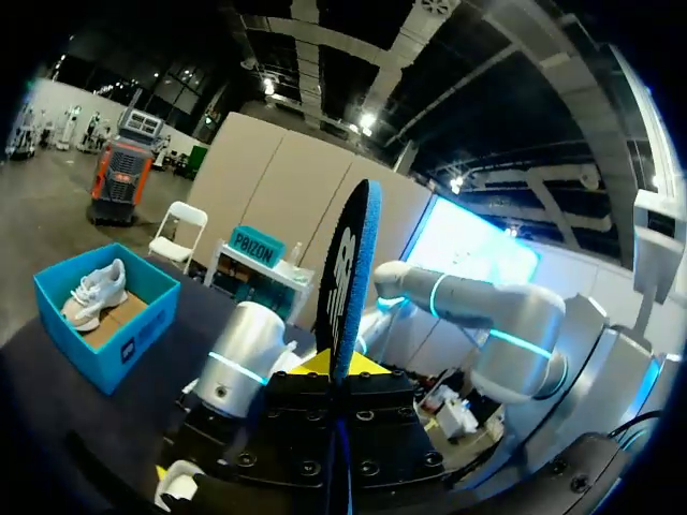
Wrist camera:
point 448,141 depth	4938 millimetres
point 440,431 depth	1630 millimetres
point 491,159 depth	4456 millimetres
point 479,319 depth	334 millimetres
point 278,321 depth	364 millimetres
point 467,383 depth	2178 millimetres
